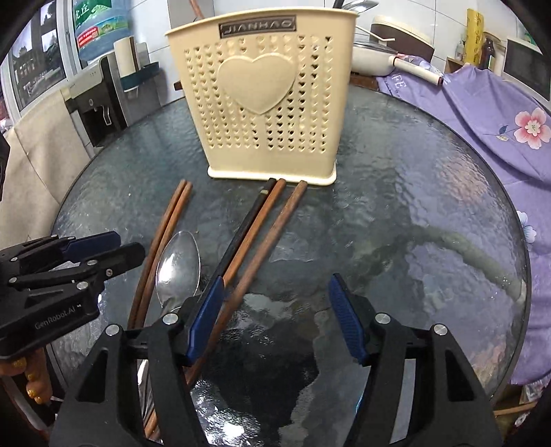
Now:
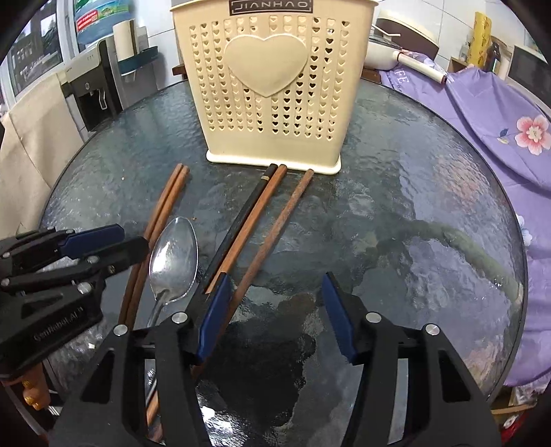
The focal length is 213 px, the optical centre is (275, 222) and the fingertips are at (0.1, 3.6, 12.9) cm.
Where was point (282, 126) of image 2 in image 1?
[276, 141]
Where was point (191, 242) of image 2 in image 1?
[194, 254]
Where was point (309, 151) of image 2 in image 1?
[304, 164]
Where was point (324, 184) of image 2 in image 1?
[320, 195]
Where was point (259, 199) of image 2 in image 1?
[259, 212]
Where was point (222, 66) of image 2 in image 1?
[217, 87]
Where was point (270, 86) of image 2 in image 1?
[262, 104]
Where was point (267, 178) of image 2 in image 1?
[267, 191]
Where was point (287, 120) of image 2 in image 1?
[281, 135]
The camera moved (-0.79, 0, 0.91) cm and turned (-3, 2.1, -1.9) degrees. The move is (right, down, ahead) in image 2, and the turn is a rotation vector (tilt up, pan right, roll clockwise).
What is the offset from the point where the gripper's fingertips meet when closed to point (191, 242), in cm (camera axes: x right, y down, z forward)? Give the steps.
Same point in image 1: (194, 254)
Lens distortion: small
Corrected for the turn = (194, 254) rotated by (3, -2.1, 1.9) degrees = (185, 240)
Parallax in x = 185 − 191 = -6 px, too small to triangulate
Estimated depth ≈ 12.7 cm
Right of the camera ≈ -5.3 cm
Down from the camera ≈ 1.3 cm
Offset = (right, down, depth) − fingertips = (-5.3, 1.3, 12.7) − (0.1, 3.6, 12.9) = (-5.4, -2.3, -0.2) cm
Between the fingers? no
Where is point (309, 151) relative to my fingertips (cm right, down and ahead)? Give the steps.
Same point in image 1: (304, 164)
Lens distortion: too large to triangulate
Estimated depth ≈ 17.5 cm
Right of the camera ≈ 3.0 cm
Down from the camera ≈ -6.2 cm
Offset = (right, down, depth) − fingertips = (3.0, -6.2, 17.5) − (0.1, 3.6, 12.9) = (2.9, -9.8, 4.6) cm
Between the fingers? no
